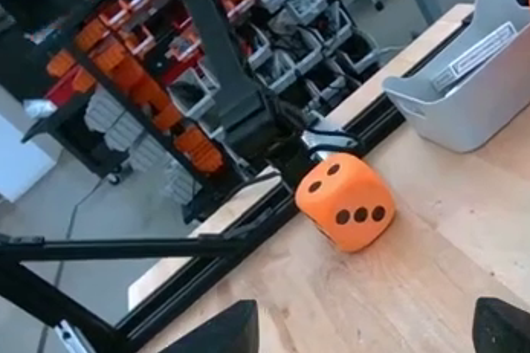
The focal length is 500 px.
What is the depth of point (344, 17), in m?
2.19
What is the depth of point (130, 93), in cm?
246.0
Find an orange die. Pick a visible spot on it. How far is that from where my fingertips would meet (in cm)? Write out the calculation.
Where the fingertips would meet: at (364, 318), depth: about 10.9 cm
Orange die: at (342, 197), depth: about 51.2 cm
Ahead = object depth - fingertip depth = 51.2 - 10.9 = 40.3 cm
Right of the fingertips: about 1.7 cm
Down from the fingertips: about -5.6 cm
Distance = sqrt(ahead^2 + right^2 + down^2) = sqrt(40.3^2 + 1.7^2 + (-5.6)^2) = 40.7 cm
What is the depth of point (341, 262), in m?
0.56
